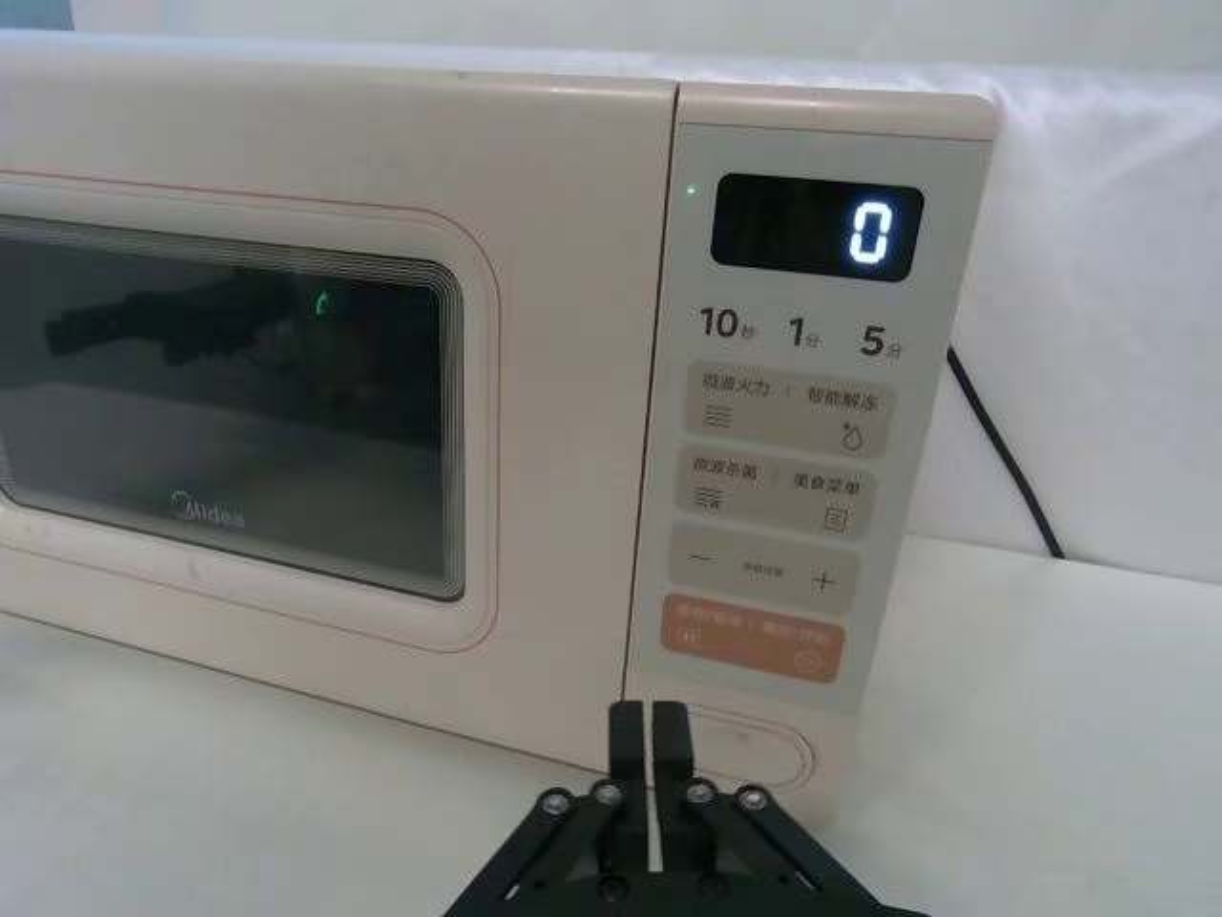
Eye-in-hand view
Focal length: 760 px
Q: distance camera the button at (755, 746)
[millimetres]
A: I'd say 257mm.
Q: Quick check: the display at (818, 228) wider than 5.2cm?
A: no
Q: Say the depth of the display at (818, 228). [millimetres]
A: It's 195mm away.
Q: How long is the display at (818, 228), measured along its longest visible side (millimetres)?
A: I'd put the display at (818, 228) at 51mm.
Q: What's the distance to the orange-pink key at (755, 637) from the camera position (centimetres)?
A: Depth: 24.2cm.
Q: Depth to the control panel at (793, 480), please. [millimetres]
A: Close to 221mm.
